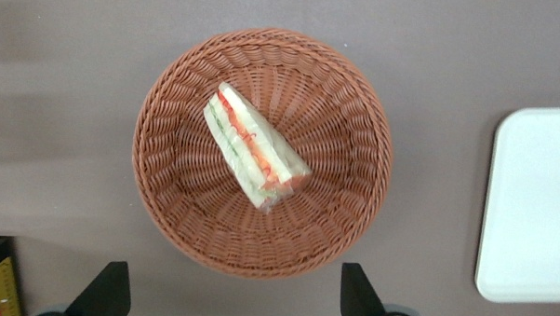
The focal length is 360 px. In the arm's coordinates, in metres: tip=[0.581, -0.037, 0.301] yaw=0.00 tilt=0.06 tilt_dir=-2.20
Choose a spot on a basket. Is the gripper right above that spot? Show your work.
Basket: pixel (165, 158)
Where the gripper would land: (257, 166)
Offset right in the picture ≈ -0.117 m
Offset up in the picture ≈ -0.012 m, ignoring height (the point only appears above the landing spot because of the viewpoint)
Picture right, in the arm's axes = (cos(yaw), sin(yaw)) = (cos(0.00), sin(0.00)) = (1.000, 0.000)
Picture up, in the arm's axes = (-sin(yaw), cos(yaw)) = (0.000, 1.000)
Move = offset right · picture right + offset up · picture up = -0.117 · (1.000, 0.000) + (-0.012) · (0.000, 1.000) = (-0.117, -0.012) m
Goal = tip + move = (0.581, -0.037) + (-0.117, -0.012) = (0.464, -0.049) m
Distance to move = √((-0.117)² + (-0.012)²) = 0.118 m
Lined up (within 0.02 m)? 0.118 ≥ 0.02, so no
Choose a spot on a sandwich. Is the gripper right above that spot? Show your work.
Sandwich: pixel (255, 147)
Where the gripper would land: (257, 166)
Offset right in the picture ≈ -0.002 m
Offset up in the picture ≈ 0.016 m
Picture right, in the arm's axes = (cos(yaw), sin(yaw)) = (cos(0.00), sin(0.00)) = (1.000, 0.000)
Picture up, in the arm's axes = (-sin(yaw), cos(yaw)) = (0.000, 1.000)
Move = offset right · picture right + offset up · picture up = -0.002 · (1.000, 0.000) + 0.016 · (0.000, 1.000) = (-0.002, 0.016) m
Goal = tip + move = (0.581, -0.037) + (-0.002, 0.016) = (0.579, -0.021) m
Distance to move = √((-0.002)² + 0.016²) = 0.016 m
Lined up (within 0.02 m)? 0.016 < 0.02, so yes
